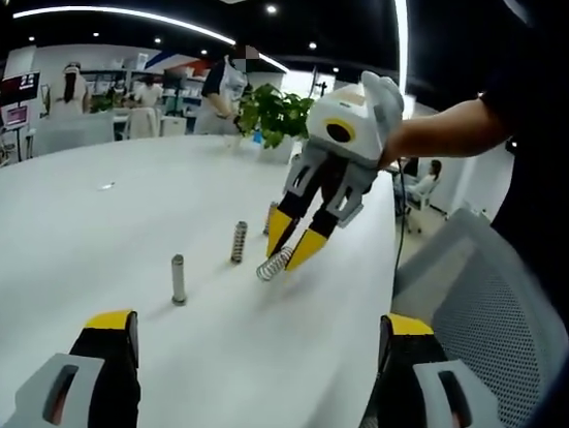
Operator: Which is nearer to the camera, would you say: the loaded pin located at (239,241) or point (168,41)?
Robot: loaded pin located at (239,241)
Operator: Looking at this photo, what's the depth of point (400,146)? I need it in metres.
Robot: 0.235
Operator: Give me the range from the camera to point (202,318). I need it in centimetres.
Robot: 18.5
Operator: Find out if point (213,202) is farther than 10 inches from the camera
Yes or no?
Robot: yes
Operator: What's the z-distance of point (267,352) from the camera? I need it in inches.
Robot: 6.7
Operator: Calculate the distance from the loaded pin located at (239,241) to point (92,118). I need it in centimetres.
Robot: 120.7
